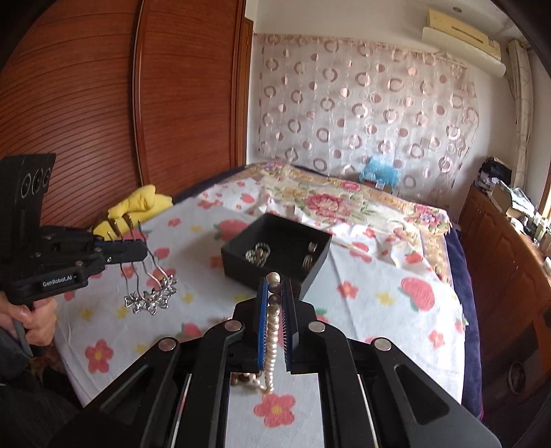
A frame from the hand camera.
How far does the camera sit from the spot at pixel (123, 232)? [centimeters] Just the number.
56.4
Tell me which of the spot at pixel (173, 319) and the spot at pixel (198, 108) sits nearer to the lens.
spot at pixel (173, 319)
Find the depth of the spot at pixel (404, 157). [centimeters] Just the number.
164.6
